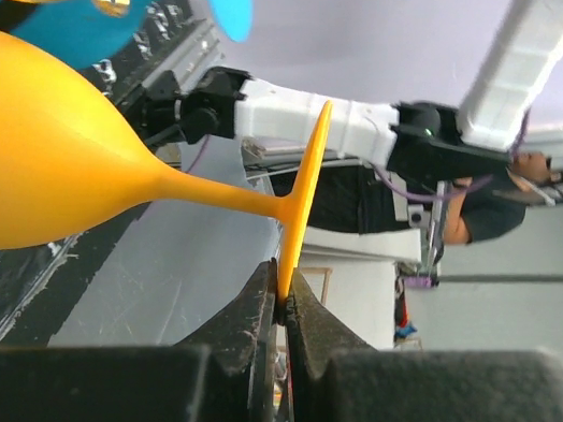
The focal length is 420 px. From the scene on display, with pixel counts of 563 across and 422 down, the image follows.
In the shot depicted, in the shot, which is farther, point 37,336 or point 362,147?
point 362,147

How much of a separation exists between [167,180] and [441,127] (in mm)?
432

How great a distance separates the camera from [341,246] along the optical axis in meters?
2.911

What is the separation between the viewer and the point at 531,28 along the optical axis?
1.245ft

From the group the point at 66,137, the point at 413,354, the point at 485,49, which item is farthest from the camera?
the point at 485,49

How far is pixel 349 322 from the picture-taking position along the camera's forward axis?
8.418ft

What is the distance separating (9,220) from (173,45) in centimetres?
59.6

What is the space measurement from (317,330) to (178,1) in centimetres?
71.3

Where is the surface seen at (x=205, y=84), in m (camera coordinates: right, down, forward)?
(-0.092, -0.154, 0.516)

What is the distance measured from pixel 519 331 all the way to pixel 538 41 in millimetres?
2757

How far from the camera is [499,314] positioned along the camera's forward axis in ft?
9.017

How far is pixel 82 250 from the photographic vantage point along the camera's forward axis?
461 mm

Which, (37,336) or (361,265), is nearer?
(37,336)

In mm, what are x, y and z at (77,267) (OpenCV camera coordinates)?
(-220, 62, 453)

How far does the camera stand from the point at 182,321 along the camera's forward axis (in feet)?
2.130

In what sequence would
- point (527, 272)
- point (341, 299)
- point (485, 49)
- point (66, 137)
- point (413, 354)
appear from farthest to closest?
point (527, 272)
point (341, 299)
point (485, 49)
point (66, 137)
point (413, 354)

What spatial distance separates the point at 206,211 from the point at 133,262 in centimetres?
21.5

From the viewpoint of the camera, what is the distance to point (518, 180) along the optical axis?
2.283ft

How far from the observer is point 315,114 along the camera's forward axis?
1.633 feet

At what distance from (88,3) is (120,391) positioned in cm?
27.9

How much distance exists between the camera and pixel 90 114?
13.3cm

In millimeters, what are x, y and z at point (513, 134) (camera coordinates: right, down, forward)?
(254, -84, 458)
